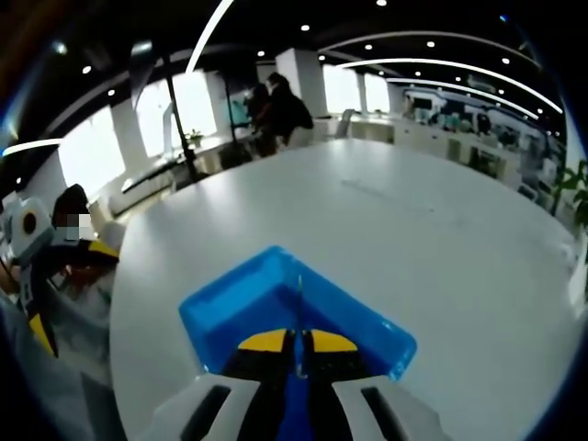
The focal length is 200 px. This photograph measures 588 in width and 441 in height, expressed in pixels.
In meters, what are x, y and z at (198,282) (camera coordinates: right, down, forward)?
(-0.138, 0.068, 0.247)

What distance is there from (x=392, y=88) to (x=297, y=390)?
662.2cm

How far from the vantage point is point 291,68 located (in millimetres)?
2603

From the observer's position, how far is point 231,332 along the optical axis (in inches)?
7.06

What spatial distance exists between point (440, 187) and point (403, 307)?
40.2 cm

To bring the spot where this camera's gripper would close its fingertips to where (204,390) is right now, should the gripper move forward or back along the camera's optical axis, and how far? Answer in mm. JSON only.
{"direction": "back", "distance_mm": 80}

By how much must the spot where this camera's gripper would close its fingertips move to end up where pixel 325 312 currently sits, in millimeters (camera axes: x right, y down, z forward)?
(25, 14, 52)

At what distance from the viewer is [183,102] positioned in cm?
256.6

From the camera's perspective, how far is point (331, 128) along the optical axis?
9.282 ft

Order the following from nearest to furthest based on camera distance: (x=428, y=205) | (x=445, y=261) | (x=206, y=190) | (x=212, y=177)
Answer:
(x=445, y=261)
(x=428, y=205)
(x=206, y=190)
(x=212, y=177)

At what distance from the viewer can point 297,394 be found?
124 millimetres

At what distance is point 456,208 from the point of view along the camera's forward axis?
12.53 inches

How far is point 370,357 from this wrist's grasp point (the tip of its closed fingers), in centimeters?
7.9

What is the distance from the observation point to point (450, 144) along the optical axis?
1.551 metres

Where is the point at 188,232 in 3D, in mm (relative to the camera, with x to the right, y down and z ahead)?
(-223, -4, 361)

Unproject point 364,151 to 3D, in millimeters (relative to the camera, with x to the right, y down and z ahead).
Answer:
(285, -352, 727)

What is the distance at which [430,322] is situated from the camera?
156 mm

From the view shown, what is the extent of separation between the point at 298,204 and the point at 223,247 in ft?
0.570

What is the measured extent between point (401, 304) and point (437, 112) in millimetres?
5477

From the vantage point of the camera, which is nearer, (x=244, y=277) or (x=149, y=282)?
(x=244, y=277)

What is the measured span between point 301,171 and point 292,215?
0.259m

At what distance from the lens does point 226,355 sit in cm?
15.7

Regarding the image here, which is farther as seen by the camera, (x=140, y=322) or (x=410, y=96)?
(x=410, y=96)

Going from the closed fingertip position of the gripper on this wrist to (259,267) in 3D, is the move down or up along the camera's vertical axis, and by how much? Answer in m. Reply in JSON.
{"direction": "up", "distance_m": 0.027}

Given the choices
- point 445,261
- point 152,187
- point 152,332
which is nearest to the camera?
point 152,332

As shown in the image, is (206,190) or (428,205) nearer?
(428,205)

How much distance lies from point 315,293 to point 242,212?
275mm
